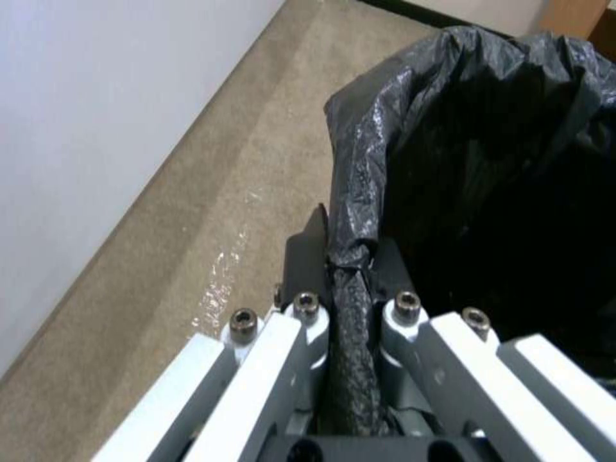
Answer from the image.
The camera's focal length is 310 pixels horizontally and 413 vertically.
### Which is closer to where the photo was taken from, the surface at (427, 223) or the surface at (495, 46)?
Closer: the surface at (495, 46)

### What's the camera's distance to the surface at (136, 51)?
It's roughly 56.5 cm from the lens.

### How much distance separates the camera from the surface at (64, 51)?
Looks like 43.6 cm.

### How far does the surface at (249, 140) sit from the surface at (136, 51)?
Approximately 32.7 cm.

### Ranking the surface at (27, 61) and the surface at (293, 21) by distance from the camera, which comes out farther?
That's the surface at (293, 21).

